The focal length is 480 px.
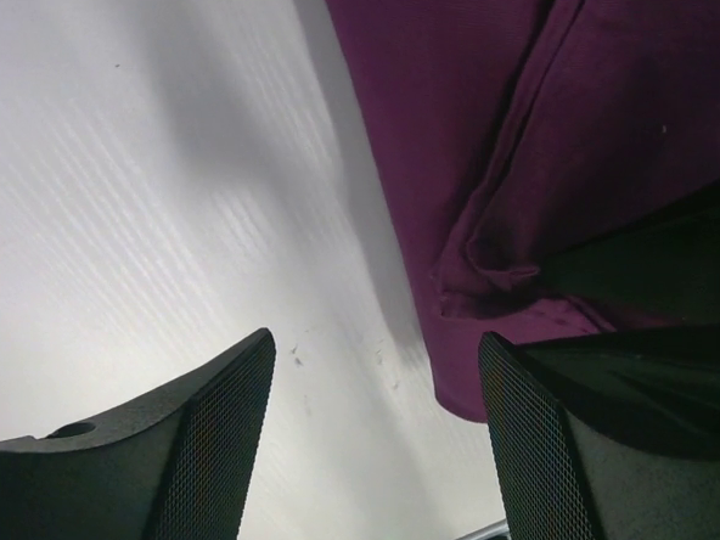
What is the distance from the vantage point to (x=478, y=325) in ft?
0.621

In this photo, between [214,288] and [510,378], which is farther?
[214,288]

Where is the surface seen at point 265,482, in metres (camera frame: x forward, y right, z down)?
(0.294, -0.058, 0.132)

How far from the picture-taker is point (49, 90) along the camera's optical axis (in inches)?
6.62

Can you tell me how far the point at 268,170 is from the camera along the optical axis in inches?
7.70

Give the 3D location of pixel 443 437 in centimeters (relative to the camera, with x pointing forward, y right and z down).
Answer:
(30.5, 5.4, 10.9)

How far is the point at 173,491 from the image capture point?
0.079 metres

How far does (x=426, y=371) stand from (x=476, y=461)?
0.104m

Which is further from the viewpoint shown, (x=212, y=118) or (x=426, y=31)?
(x=212, y=118)

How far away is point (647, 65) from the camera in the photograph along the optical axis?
0.159 meters

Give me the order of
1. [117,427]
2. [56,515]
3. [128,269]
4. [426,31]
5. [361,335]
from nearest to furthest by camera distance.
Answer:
1. [56,515]
2. [117,427]
3. [426,31]
4. [128,269]
5. [361,335]

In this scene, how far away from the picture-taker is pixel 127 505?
65 mm

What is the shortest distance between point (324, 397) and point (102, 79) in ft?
0.599

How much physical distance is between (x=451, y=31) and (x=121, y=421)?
144 millimetres

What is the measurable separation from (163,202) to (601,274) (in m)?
0.173

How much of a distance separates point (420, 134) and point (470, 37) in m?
0.034

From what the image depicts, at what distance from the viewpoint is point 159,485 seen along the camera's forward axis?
0.074 m

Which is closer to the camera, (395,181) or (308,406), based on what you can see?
(395,181)

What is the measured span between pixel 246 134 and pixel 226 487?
13.0cm

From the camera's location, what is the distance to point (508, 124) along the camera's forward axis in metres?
0.166

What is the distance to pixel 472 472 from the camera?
0.332 m

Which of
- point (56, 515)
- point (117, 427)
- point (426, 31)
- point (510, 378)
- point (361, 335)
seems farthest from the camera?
point (361, 335)

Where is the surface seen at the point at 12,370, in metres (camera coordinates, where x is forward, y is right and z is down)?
(0.221, -0.159, 0.046)
